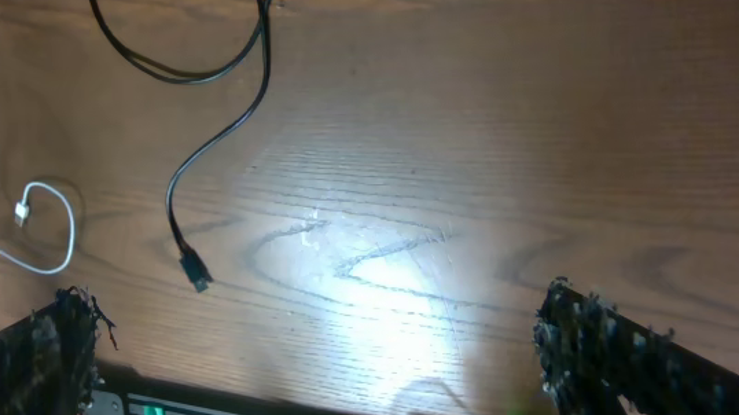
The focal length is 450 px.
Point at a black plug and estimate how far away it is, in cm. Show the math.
Pixel: (191, 261)
Endpoints: (183, 249), (206, 287)
Apparent span = sqrt((206 - 183)**2 + (287 - 249)**2) = 44 px
Actual span ~ 4.4 cm
Distance from the camera = focal length * actual span / apparent span = 450 * 4.4 / 44 = 45.0 cm
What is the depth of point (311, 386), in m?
0.445
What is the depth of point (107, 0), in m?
0.406
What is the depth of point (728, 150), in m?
0.308
